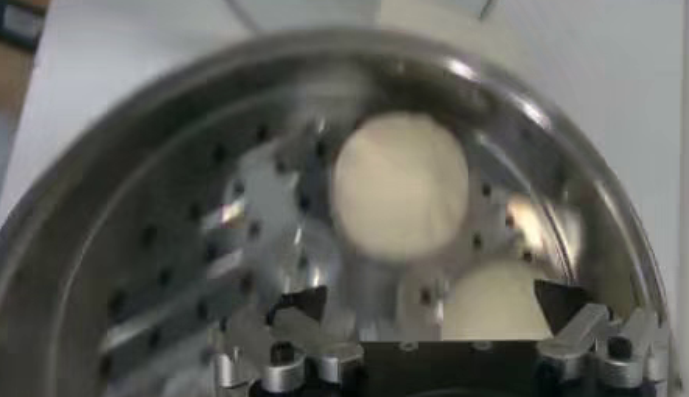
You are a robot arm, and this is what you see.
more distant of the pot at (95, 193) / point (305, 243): Point (305, 243).
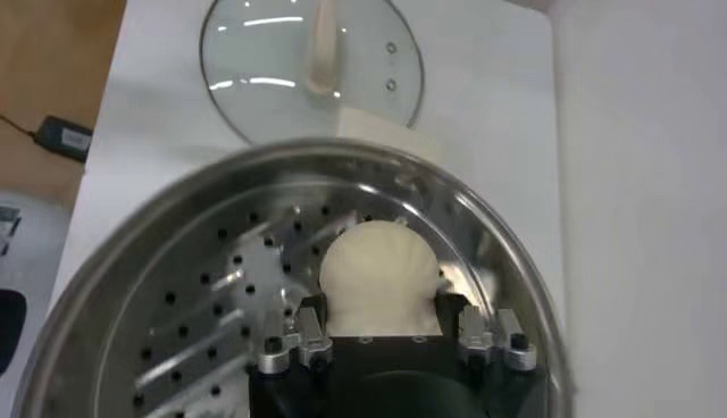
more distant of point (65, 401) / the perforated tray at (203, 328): The perforated tray at (203, 328).
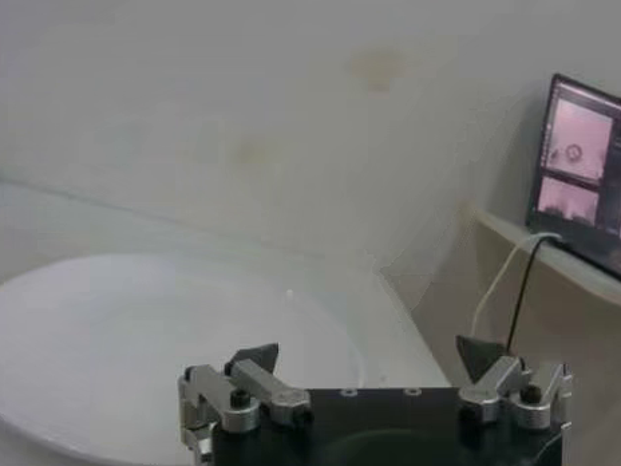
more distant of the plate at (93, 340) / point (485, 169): Point (485, 169).
